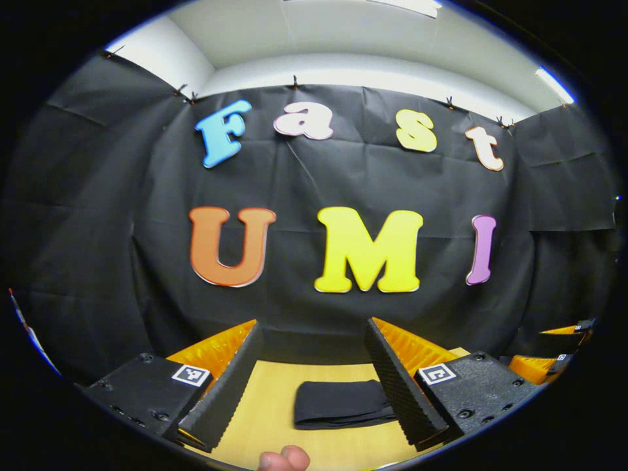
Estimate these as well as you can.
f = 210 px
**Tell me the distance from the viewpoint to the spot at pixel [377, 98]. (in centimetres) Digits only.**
69.2

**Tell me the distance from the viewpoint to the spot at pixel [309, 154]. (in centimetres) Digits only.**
67.3

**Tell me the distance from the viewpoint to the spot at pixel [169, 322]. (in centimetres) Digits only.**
60.3

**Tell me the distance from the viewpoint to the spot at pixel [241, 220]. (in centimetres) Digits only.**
66.0

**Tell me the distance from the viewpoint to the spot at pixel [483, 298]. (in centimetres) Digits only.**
56.1

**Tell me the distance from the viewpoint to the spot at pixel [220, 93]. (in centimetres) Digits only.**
69.8

